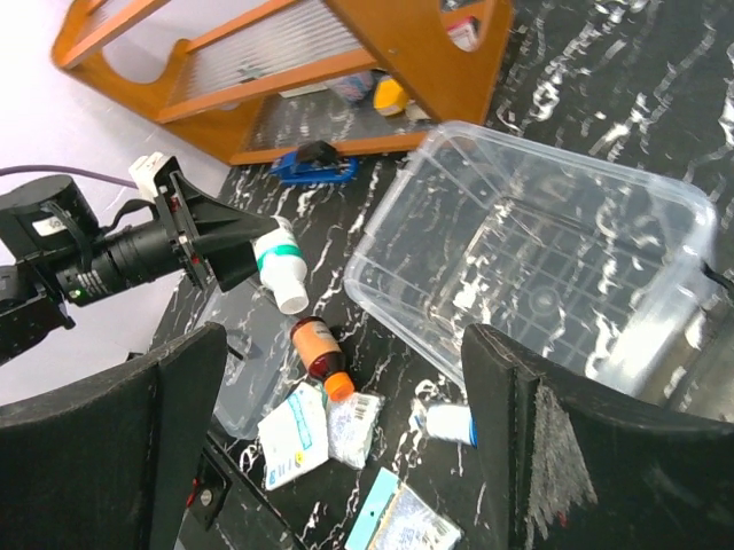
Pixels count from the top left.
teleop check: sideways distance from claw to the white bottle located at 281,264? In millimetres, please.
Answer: left by 70 millimeters
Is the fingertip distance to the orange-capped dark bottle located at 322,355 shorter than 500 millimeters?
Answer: yes
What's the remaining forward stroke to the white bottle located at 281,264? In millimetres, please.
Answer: 201 millimeters
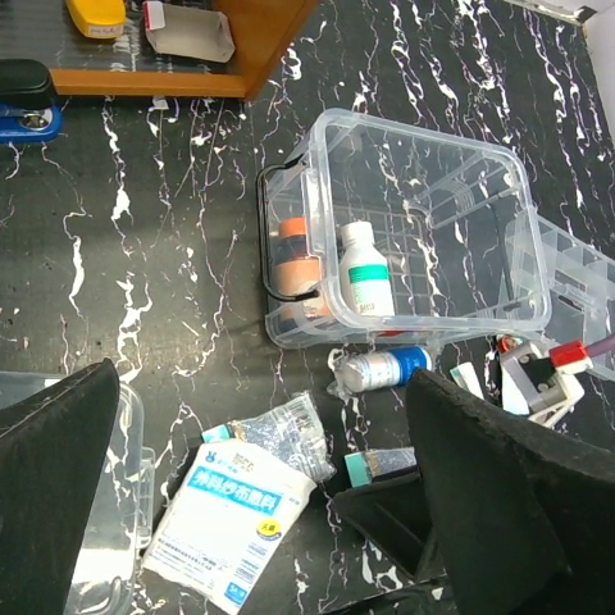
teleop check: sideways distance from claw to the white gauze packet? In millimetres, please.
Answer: left by 18 millimeters
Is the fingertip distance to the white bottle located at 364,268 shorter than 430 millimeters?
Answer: yes
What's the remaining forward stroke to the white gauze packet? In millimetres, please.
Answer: 52 millimeters
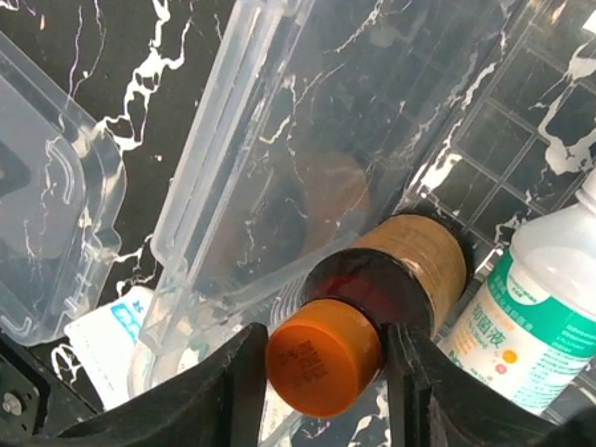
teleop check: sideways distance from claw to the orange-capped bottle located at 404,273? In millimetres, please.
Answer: right by 24 millimeters
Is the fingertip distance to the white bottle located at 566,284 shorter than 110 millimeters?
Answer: yes
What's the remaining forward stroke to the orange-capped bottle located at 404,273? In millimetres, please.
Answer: 23 millimeters
